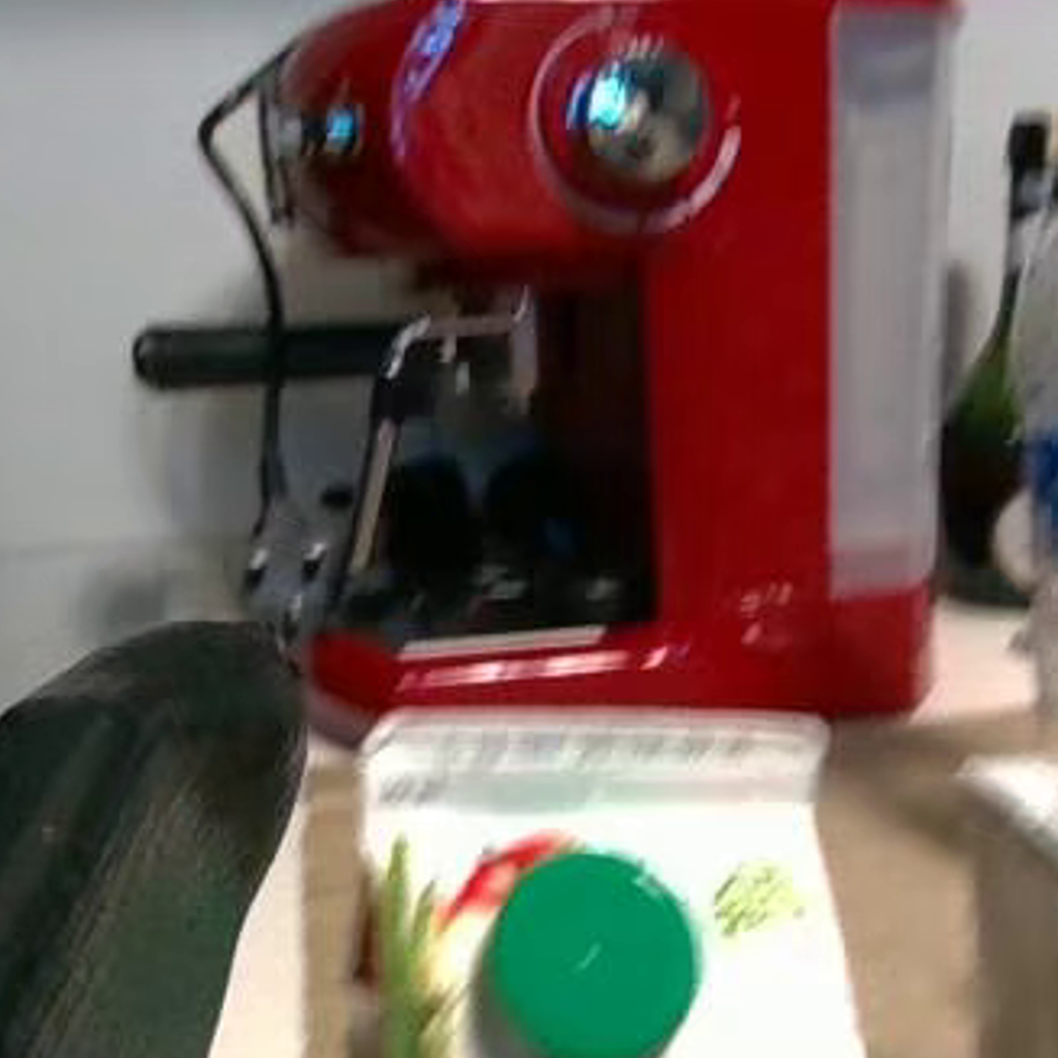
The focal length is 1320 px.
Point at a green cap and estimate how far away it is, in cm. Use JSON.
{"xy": [596, 952], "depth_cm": 17.9}
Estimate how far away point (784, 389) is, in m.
0.48
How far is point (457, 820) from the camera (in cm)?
18.8
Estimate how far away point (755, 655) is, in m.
0.50
